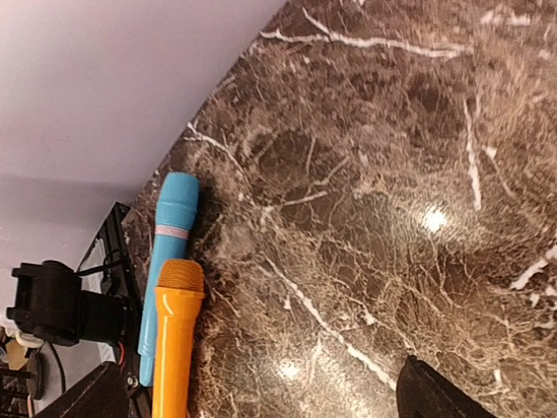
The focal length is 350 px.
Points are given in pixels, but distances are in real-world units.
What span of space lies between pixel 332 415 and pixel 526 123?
0.784ft

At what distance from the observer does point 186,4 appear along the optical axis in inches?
15.78

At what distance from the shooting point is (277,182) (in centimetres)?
31.9

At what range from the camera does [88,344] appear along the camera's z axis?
46.1 cm

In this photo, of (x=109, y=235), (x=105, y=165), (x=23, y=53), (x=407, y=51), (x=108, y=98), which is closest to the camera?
(x=407, y=51)

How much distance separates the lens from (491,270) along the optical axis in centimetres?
18.1

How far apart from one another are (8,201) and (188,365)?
40.9 centimetres

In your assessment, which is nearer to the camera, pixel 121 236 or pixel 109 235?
pixel 121 236

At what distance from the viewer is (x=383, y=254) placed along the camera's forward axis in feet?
0.762

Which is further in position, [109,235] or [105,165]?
[109,235]

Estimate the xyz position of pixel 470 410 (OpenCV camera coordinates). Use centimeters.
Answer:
(4.5, 4.6, 6.3)

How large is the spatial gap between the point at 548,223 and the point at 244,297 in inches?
9.59

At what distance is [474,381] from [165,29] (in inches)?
19.57

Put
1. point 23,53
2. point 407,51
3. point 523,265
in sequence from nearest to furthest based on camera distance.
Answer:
1. point 523,265
2. point 407,51
3. point 23,53

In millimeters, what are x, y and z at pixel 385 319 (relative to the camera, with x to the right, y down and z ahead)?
(71, 72, 215)

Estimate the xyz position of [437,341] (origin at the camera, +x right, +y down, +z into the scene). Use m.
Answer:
(0.098, 0.081, 0.188)

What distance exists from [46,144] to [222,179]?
28.8 centimetres

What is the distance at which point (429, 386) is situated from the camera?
0.080 m

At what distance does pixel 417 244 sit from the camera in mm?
218

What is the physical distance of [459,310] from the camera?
18.6cm

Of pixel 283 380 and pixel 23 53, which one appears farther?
pixel 23 53

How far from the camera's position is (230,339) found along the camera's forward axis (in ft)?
0.955

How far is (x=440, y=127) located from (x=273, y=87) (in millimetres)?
200
